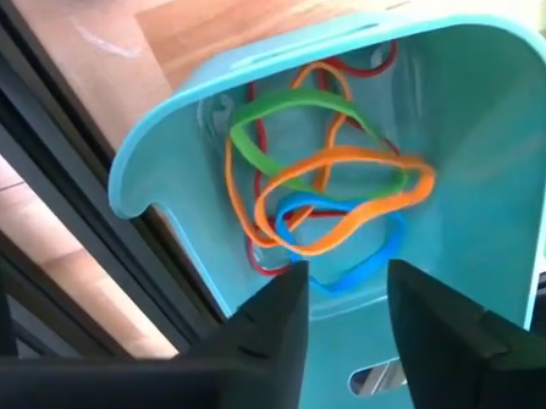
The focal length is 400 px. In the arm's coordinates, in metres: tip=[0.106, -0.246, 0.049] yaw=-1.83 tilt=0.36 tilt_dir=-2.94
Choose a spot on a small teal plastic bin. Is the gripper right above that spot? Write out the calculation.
Small teal plastic bin: at (494, 165)
Spot straight below the gripper: (318, 168)
Gap right in the picture ≈ 0.050 m
Gap up in the picture ≈ 0.016 m
Picture right, in the arm's axes = (cos(yaw), sin(yaw)) = (cos(-1.83), sin(-1.83)) = (-0.256, -0.967)
Picture up, in the arm's axes = (-sin(yaw), cos(yaw)) = (0.967, -0.256)
Move = gap right × picture right + gap up × picture up = 0.050 × (-0.256, -0.967) + 0.016 × (0.967, -0.256) = (0.003, -0.052) m
Goal = tip + move = (0.106, -0.246) + (0.003, -0.052) = (0.109, -0.298) m
Distance to move = √(0.003² + (-0.052)²) = 0.052 m
Lined up (within 0.02 m)? 0.052 ≥ 0.02, so no
